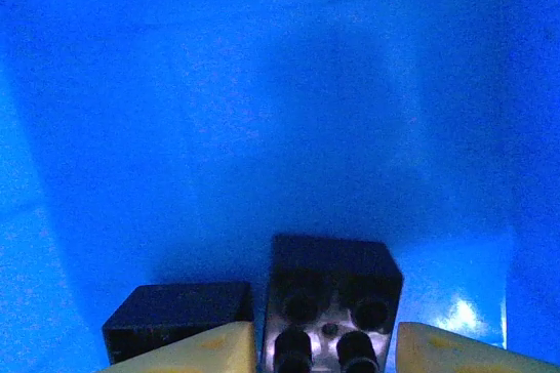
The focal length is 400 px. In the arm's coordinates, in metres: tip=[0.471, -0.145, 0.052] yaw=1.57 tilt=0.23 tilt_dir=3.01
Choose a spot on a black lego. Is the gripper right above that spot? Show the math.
Black lego: pixel (330, 303)
Going straight down, the gripper lands at: (325, 332)
Error right in the picture ≈ 0.001 m
Error up in the picture ≈ 0.008 m
Picture right, in the arm's axes = (cos(yaw), sin(yaw)) = (cos(1.57), sin(1.57)) = (0.001, 1.000)
Picture up, in the arm's axes = (-sin(yaw), cos(yaw)) = (-1.000, 0.001)
Move = error right × picture right + error up × picture up = 0.001 × (0.001, 1.000) + 0.008 × (-1.000, 0.001) = (-0.008, 0.001) m
Goal = tip + move = (0.471, -0.145) + (-0.008, 0.001) = (0.463, -0.144) m
Length of the move = √((-0.008)² + 0.001²) = 0.008 m
Lined up (within 0.02 m)? 0.008 < 0.02, so yes
